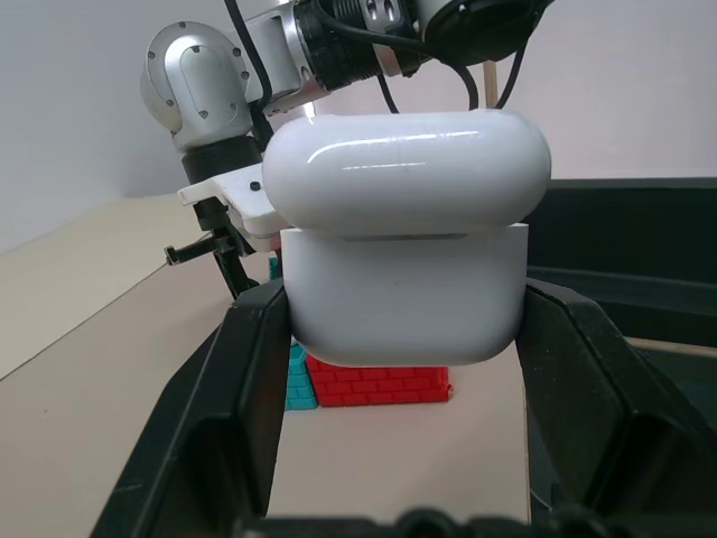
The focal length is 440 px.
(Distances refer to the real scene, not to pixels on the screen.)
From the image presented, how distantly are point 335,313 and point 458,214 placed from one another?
32mm

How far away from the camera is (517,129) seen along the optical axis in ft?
0.234

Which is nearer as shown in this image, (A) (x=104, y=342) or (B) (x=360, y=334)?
(B) (x=360, y=334)

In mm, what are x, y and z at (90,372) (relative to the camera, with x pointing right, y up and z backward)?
(-200, -76, -321)

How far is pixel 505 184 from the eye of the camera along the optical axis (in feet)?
0.232

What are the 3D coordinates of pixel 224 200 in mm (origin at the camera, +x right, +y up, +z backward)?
(-73, 38, -236)

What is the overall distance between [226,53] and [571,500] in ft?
0.916

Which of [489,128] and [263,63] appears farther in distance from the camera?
[263,63]

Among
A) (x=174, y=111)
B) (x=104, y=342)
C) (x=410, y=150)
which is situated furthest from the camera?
(x=104, y=342)

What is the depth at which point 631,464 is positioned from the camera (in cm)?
6.2

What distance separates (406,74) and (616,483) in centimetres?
28.1

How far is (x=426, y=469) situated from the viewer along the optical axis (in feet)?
0.639

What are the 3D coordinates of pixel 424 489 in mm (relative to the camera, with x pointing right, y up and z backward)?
(27, -93, -186)

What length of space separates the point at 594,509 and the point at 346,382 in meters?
0.179

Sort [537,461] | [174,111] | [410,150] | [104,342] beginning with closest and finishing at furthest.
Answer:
[410,150]
[537,461]
[174,111]
[104,342]

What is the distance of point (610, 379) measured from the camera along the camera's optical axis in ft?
0.204

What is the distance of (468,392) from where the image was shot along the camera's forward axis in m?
0.233

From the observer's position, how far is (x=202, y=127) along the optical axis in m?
0.257

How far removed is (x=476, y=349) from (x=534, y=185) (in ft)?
0.112

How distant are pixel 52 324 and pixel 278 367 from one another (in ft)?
1.402

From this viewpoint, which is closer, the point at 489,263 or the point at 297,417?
the point at 489,263

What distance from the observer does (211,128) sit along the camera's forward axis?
25.8 centimetres

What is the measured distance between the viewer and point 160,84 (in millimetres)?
249
